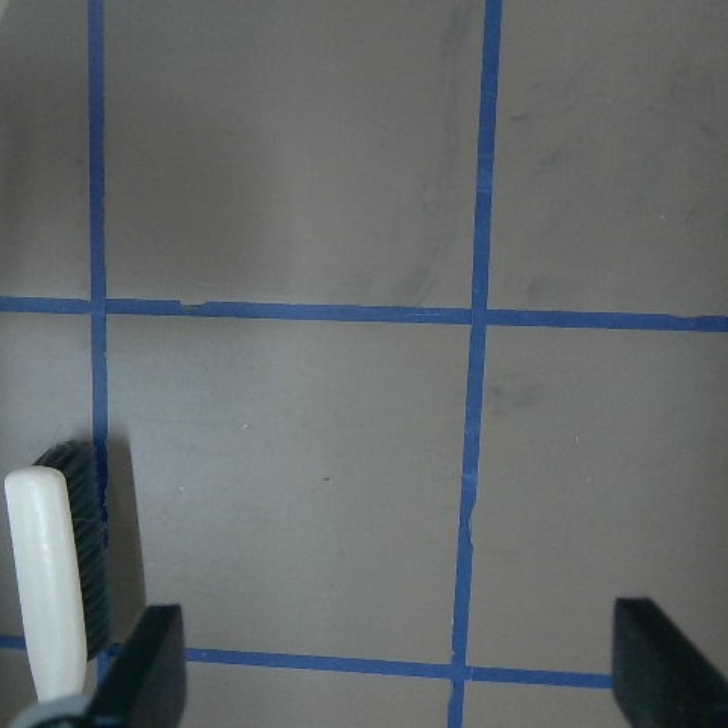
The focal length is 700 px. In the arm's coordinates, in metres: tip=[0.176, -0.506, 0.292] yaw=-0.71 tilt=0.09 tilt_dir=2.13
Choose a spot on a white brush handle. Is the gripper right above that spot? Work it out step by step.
White brush handle: at (40, 514)
Going straight down, the gripper lands at: (403, 423)
Offset right in the picture ≈ -0.216 m
Offset up in the picture ≈ -0.046 m
Picture right, in the arm's axes = (cos(yaw), sin(yaw)) = (cos(-0.71), sin(-0.71)) = (0.758, -0.652)
Picture up, in the arm's axes = (-sin(yaw), cos(yaw)) = (0.652, 0.758)
Move = offset right · picture right + offset up · picture up = -0.216 · (0.758, -0.652) + (-0.046) · (0.652, 0.758) = (-0.194, 0.106) m
New position = tip + move = (0.176, -0.506) + (-0.194, 0.106) = (-0.018, -0.400) m
Length of the move = √((-0.194)² + 0.106²) = 0.221 m
Lined up (within 0.02 m)? 0.221 ≥ 0.02, so no
